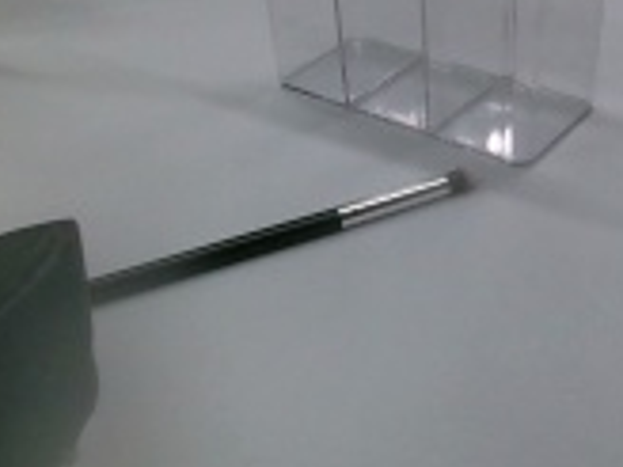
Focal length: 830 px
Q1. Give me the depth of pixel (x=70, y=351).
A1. About 8.3 cm from the camera.

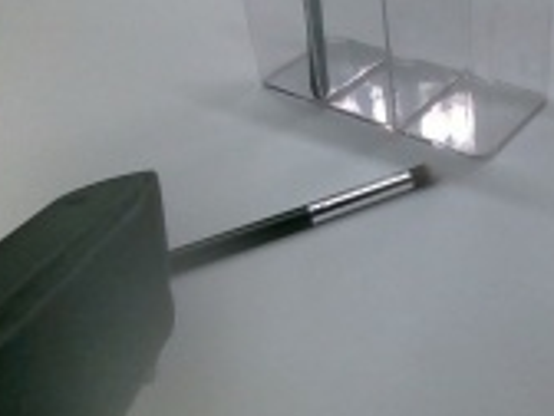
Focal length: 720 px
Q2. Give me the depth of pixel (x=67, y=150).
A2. About 32.9 cm from the camera.

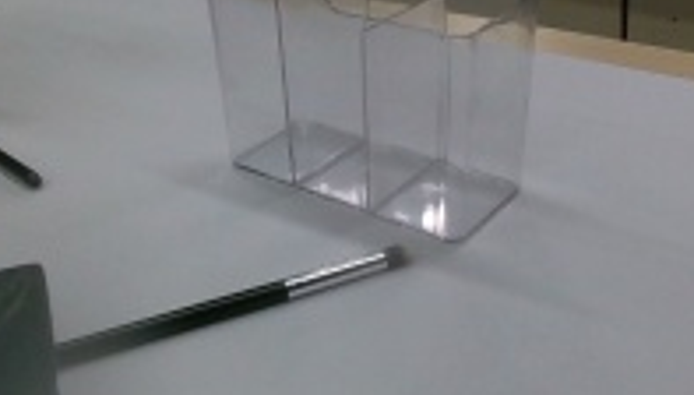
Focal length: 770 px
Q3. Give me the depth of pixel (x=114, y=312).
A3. About 27.6 cm from the camera.

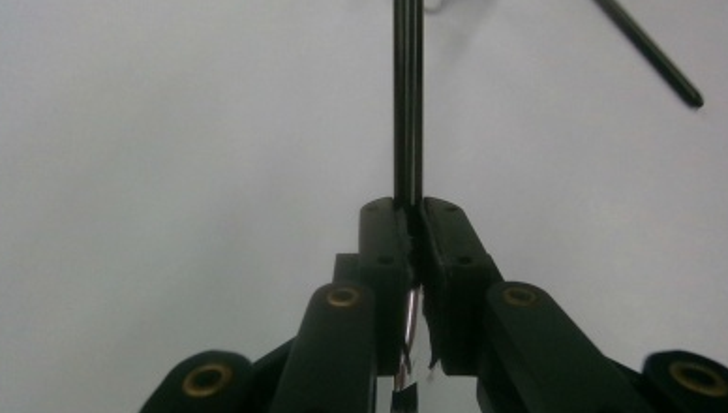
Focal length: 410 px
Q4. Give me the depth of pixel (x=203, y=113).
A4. About 18.6 cm from the camera.

